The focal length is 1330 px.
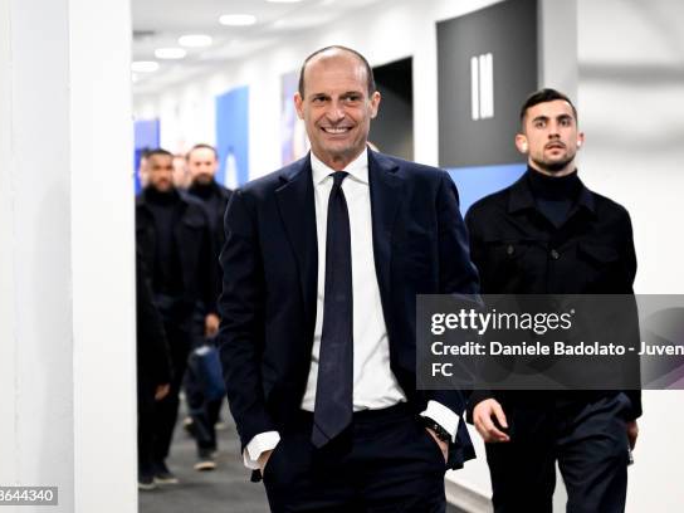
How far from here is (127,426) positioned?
3.99m

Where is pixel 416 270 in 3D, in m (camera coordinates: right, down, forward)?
(0.17, 0.03, 3.01)

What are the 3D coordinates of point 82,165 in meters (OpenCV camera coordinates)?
(-0.77, -0.27, 3.94)

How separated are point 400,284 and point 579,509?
1.44 meters

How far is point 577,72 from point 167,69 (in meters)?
9.53

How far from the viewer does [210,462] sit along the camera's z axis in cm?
809

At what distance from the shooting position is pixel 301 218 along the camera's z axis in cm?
304

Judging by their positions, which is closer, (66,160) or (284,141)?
(66,160)

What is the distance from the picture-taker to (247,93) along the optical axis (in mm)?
12699

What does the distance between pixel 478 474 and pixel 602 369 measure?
2.74 metres

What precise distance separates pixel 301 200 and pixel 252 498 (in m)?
4.28

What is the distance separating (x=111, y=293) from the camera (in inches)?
156

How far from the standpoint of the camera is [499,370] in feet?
14.0

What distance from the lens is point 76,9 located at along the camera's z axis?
3913 mm

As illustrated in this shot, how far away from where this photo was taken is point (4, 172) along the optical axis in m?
3.29

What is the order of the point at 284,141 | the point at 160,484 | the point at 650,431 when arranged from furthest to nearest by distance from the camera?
the point at 284,141, the point at 160,484, the point at 650,431

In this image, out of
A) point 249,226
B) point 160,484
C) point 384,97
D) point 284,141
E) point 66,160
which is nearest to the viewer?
point 249,226

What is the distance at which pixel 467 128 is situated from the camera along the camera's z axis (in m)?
6.97

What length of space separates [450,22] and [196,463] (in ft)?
10.2

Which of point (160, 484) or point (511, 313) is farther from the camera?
point (160, 484)

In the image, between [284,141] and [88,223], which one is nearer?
[88,223]

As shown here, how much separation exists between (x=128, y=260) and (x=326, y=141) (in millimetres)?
1174

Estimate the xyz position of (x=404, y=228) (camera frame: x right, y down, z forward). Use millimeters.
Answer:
(141, -64, 3015)
